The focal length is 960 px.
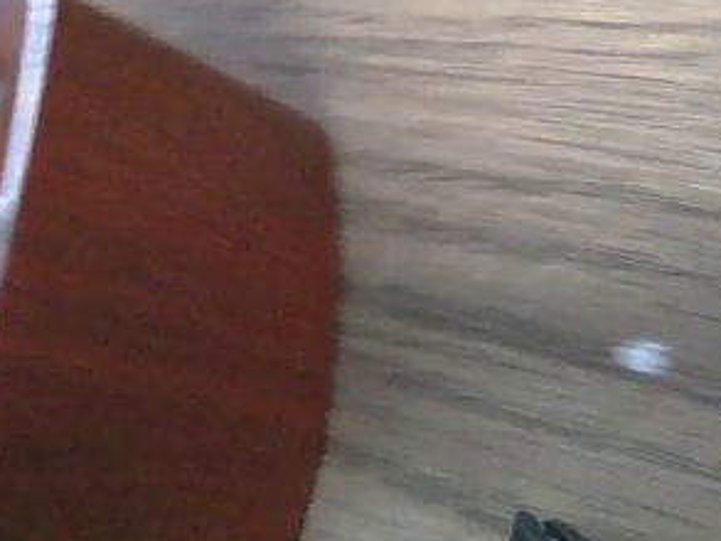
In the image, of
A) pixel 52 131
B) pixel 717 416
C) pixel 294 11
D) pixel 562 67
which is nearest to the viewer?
pixel 52 131

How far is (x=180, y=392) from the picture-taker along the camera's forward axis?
0.124m

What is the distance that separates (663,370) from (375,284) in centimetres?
4.4

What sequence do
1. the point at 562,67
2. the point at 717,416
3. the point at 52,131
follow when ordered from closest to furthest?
the point at 52,131, the point at 717,416, the point at 562,67

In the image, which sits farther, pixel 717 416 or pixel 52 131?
pixel 717 416

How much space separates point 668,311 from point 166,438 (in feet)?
0.230

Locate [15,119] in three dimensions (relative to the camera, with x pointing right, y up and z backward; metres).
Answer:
(-0.040, 0.018, -0.108)

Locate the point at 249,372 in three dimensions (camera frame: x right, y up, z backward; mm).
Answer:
(-16, -14, -136)

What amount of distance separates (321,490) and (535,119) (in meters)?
0.066

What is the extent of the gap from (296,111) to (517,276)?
0.049 m

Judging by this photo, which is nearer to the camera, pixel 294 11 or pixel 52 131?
pixel 52 131

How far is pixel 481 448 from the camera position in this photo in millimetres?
142

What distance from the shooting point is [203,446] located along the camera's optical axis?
12.8 centimetres

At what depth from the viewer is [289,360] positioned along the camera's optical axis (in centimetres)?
14.4

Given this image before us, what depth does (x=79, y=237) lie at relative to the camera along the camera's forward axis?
0.111 meters

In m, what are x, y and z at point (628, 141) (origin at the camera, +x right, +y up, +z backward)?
(0.039, 0.019, -0.146)

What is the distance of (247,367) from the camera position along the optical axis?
5.33 inches

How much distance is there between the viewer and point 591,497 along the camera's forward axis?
0.135 meters

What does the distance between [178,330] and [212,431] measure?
15 mm

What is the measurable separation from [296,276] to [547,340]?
0.038 metres

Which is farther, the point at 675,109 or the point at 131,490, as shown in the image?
the point at 675,109

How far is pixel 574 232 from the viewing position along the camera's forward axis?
14.5cm

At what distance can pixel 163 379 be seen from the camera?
0.400ft
